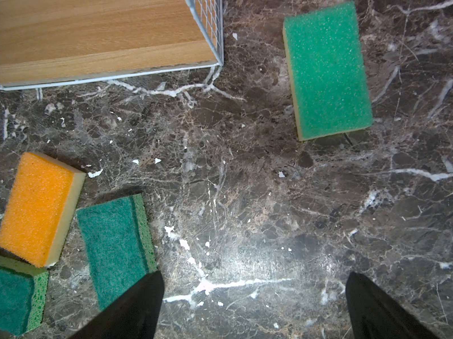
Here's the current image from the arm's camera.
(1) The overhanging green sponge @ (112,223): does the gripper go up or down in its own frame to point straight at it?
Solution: down
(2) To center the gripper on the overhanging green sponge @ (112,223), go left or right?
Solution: left
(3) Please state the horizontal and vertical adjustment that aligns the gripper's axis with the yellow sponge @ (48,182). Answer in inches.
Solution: left: 9.7, down: 0.9
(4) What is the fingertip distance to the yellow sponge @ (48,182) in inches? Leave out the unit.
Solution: 11.1
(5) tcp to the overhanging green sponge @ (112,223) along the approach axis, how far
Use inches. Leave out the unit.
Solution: 4.3
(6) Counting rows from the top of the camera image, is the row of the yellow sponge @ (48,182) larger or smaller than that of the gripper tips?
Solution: smaller
